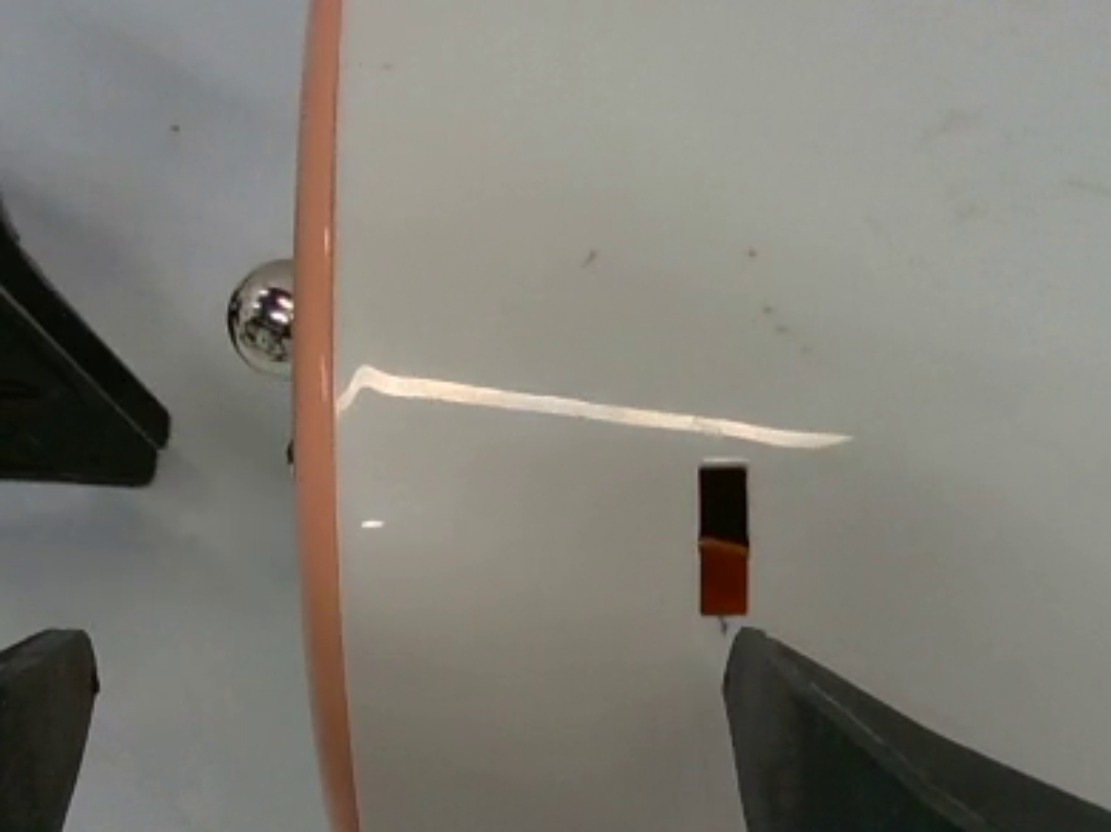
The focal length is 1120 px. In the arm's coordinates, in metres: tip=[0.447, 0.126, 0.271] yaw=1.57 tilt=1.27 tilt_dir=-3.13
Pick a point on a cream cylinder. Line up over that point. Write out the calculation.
Cream cylinder: pixel (924, 232)
Spot straight below the gripper: (420, 696)
Offset right in the picture: about 0.077 m
Offset up in the picture: about 0.065 m
Picture right, in the arm's axes = (cos(yaw), sin(yaw)) = (cos(1.57), sin(1.57)) = (0.001, 1.000)
Picture up, in the arm's axes = (-sin(yaw), cos(yaw)) = (-1.000, 0.001)
Move = offset right * picture right + offset up * picture up = 0.077 * (0.001, 1.000) + 0.065 * (-1.000, 0.001) = (-0.065, 0.077) m
Goal = tip + move = (0.447, 0.126) + (-0.065, 0.077) = (0.382, 0.203) m
Length of the move = sqrt((-0.065)^2 + 0.077^2) = 0.101 m
Lined up before the move (within 0.02 m)? 0.101 >= 0.02, so no
